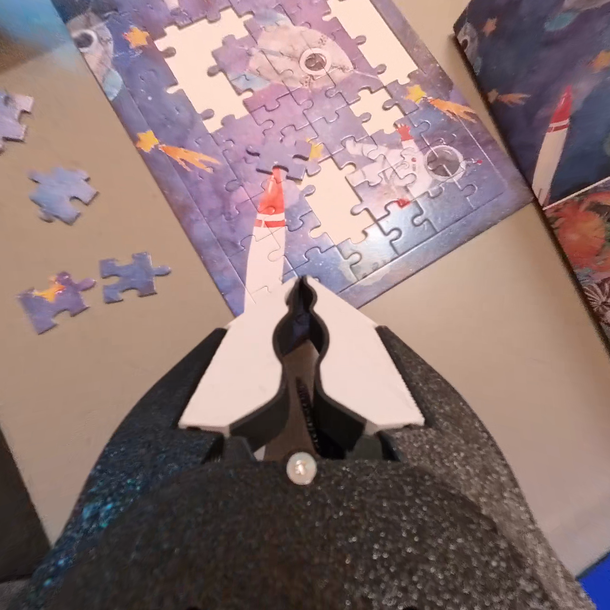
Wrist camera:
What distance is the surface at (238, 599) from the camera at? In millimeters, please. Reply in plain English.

About 37mm.

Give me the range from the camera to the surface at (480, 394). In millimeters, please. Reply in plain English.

Approximately 157mm.

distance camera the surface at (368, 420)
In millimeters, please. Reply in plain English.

That's 64mm.

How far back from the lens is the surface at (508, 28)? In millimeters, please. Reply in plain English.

About 162mm.

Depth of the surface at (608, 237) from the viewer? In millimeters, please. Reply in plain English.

It's roughly 150mm from the lens.

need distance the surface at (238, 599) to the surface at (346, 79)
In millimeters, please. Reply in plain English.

I'd say 252mm.

